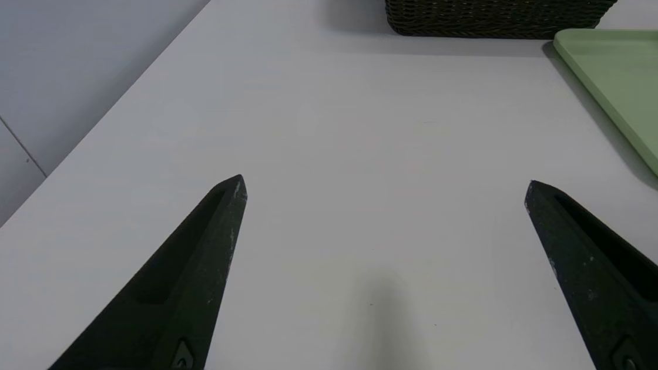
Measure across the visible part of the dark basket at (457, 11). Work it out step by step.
Physical span ≈ 23.5 cm
Edges: (386, 12), (605, 12)
Span in pixels = 605 - 386 = 219 px
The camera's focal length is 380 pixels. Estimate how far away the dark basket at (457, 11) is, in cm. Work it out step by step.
Distance from the camera = focal length × physical span / span in pixels = 380 × 23.5 / 219 = 40.8 cm
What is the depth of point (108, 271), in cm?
20.7
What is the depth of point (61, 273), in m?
0.206
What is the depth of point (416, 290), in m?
0.199
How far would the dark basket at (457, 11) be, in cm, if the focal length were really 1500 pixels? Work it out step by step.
Distance from the camera = focal length × physical span / span in pixels = 1500 × 23.5 / 219 = 161.0 cm
